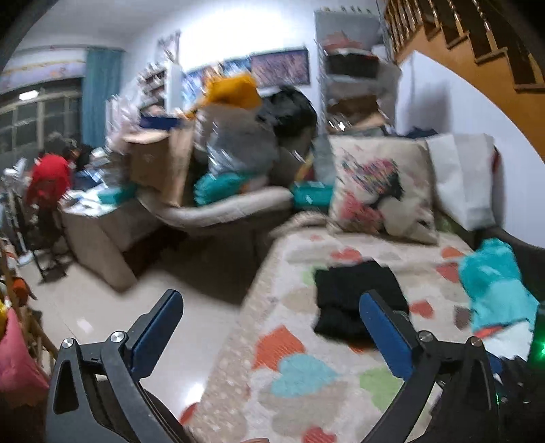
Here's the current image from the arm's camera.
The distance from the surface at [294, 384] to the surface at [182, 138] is ninety-two centimetres.
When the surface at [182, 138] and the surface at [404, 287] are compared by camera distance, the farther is the surface at [182, 138].
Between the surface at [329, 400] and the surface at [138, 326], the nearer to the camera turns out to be the surface at [138, 326].
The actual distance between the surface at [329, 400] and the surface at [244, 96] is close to one hundred fourteen centimetres.
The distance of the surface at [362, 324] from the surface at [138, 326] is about thirty-three centimetres.
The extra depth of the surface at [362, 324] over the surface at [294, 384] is five centimetres.
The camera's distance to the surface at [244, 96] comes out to eighty-eight centimetres.
